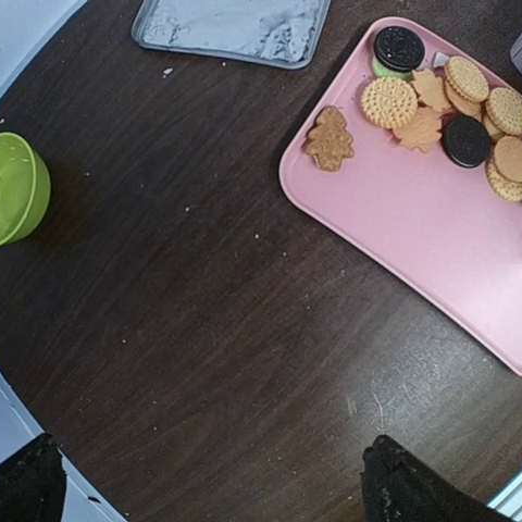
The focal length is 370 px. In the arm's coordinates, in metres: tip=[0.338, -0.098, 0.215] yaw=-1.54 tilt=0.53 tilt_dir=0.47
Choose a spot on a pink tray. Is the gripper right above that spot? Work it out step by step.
Pink tray: at (423, 214)
Spot straight below the gripper: (273, 349)
Error right in the image ≈ 0.127 m
Error up in the image ≈ 0.108 m
Image right, in the arm's axes = (cos(yaw), sin(yaw)) = (cos(-1.54), sin(-1.54)) = (0.031, -1.000)
Image up, in the arm's axes = (-sin(yaw), cos(yaw)) = (1.000, 0.031)
Move = error right × image right + error up × image up = 0.127 × (0.031, -1.000) + 0.108 × (1.000, 0.031) = (0.112, -0.124) m
Goal = tip + move = (0.338, -0.098) + (0.112, -0.124) = (0.450, -0.222) m
Length of the move = √(0.112² + (-0.124)²) = 0.167 m
Lined up (within 0.02 m)? 0.167 ≥ 0.02, so no
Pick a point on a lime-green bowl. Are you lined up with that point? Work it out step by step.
Lime-green bowl: at (2, 198)
Spot straight below the gripper: (273, 349)
Error right in the image ≈ -0.277 m
Error up in the image ≈ 0.145 m
Image right, in the arm's axes = (cos(yaw), sin(yaw)) = (cos(-1.54), sin(-1.54)) = (0.031, -1.000)
Image up, in the arm's axes = (-sin(yaw), cos(yaw)) = (1.000, 0.031)
Move = error right × image right + error up × image up = -0.277 × (0.031, -1.000) + 0.145 × (1.000, 0.031) = (0.136, 0.281) m
Goal = tip + move = (0.338, -0.098) + (0.136, 0.281) = (0.474, 0.183) m
Length of the move = √(0.136² + 0.281²) = 0.312 m
Lined up (within 0.02 m)? 0.312 ≥ 0.02, so no
